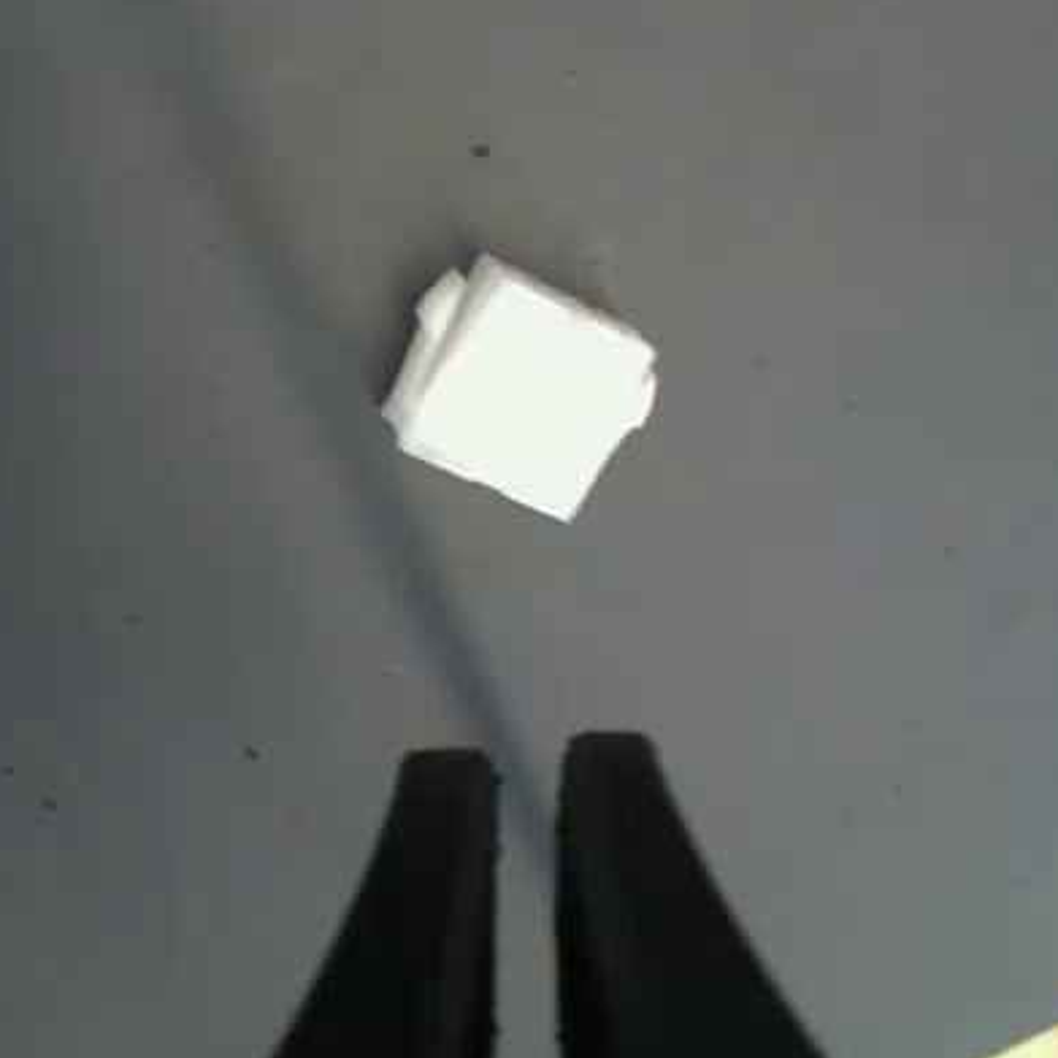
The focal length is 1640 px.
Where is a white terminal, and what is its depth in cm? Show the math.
Pixel: (523, 385)
Edges: (412, 336), (620, 440)
Size in the image = √((620 - 412)² + (440 - 336)²) = 233 px
Real size ≈ 2.9 cm
Distance = focal length × real size / size in the image = 1640 × 2.9 / 233 = 20.4 cm
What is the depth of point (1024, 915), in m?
0.27
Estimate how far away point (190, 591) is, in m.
0.21
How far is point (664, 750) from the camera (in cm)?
23.5
